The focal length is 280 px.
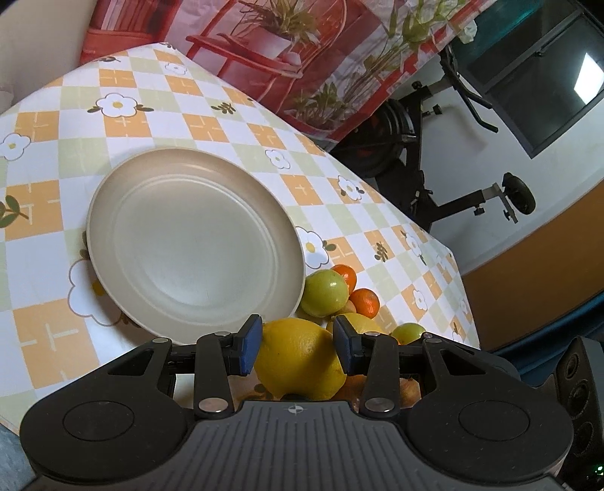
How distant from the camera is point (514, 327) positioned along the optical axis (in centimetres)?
76.3

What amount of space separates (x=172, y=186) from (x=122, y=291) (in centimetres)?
11.8

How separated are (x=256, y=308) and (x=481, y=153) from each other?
1553 mm

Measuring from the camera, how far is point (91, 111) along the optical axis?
0.226 meters

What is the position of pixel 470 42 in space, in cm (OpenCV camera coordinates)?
(108.3, -132.0, 111.6)

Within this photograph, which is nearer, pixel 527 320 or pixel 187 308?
pixel 187 308

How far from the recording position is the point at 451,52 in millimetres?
989

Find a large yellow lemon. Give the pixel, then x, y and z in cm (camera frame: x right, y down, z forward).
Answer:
(298, 359), at (0.1, 5.6, 14.6)

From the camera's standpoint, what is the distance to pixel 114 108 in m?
0.250

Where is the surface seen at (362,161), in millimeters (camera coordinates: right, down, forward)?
(355, -504, 1436)

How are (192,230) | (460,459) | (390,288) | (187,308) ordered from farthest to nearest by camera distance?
(390,288), (192,230), (187,308), (460,459)

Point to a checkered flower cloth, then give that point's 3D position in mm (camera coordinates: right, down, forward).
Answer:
(151, 98), at (-192, -208, 298)

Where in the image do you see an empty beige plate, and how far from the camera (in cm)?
(189,242), 23.4 cm

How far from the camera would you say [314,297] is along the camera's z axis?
0.256 m

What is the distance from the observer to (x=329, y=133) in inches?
50.45

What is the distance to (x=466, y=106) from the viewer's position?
121.8 centimetres

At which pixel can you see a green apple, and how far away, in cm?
(325,293), 25.5 cm

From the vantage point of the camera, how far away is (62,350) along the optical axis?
0.427 feet

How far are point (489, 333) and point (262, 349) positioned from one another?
102.8 cm

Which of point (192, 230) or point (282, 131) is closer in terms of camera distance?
point (192, 230)

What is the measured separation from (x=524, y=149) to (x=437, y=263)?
1.172 metres

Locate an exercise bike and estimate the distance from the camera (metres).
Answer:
(413, 135), 1.220 metres
